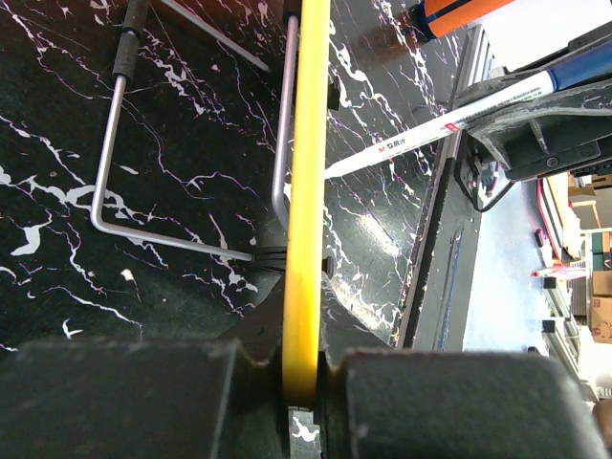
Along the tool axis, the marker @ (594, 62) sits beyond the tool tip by 0.102 m.
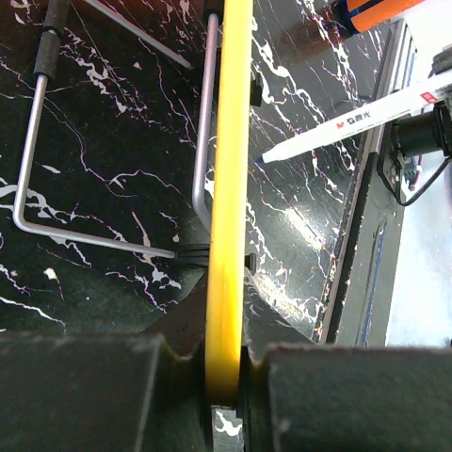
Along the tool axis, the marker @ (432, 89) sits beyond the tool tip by 0.064 m.
